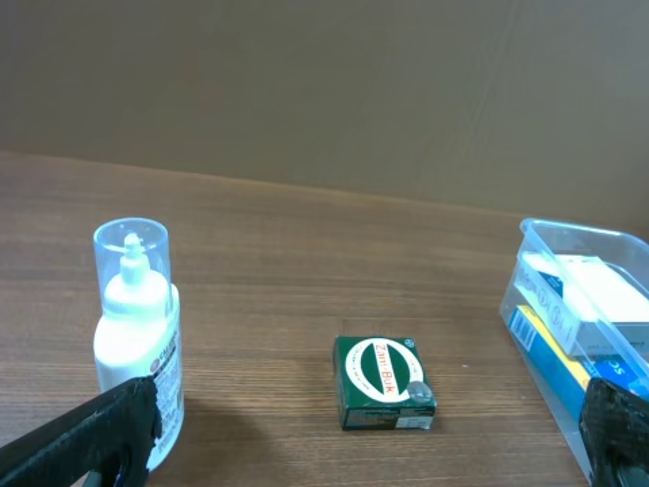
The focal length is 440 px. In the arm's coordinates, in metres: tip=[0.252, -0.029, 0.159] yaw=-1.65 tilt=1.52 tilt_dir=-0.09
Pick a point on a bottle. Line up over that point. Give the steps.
Bottle: at (138, 338)
Where the gripper would land: below the picture
Offset right in the picture ≈ -0.097 m
Offset up in the picture ≈ 0.083 m
Picture right, in the arm's axes = (cos(yaw), sin(yaw)) = (cos(-1.65), sin(-1.65)) = (-0.079, -0.997)
Picture up, in the arm's axes = (-sin(yaw), cos(yaw)) = (0.997, -0.079)
Move = offset right * picture right + offset up * picture up = -0.097 * (-0.079, -0.997) + 0.083 * (0.997, -0.079) = (0.090, 0.090) m
Target = tip + move = (0.252, -0.029) + (0.090, 0.090) = (0.342, 0.061) m
Length of the move = sqrt(0.090^2 + 0.090^2) = 0.127 m
Lined up before the move (within 0.02 m)? 0.127 >= 0.02, so no
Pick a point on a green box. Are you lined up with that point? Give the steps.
Green box: at (381, 384)
Where the gripper would land: below the picture
Offset right in the picture ≈ 0.026 m
Offset up in the picture ≈ 0.144 m
Picture right, in the arm's axes = (cos(yaw), sin(yaw)) = (cos(-1.65), sin(-1.65)) = (-0.079, -0.997)
Picture up, in the arm's axes = (-sin(yaw), cos(yaw)) = (0.997, -0.079)
Move = offset right * picture right + offset up * picture up = 0.026 * (-0.079, -0.997) + 0.144 * (0.997, -0.079) = (0.142, -0.037) m
Target = tip + move = (0.252, -0.029) + (0.142, -0.037) = (0.394, -0.066) m
Length of the move = sqrt(0.142^2 + (-0.037)^2) = 0.147 m
Lined up (within 0.02 m)? 0.147 >= 0.02, so no
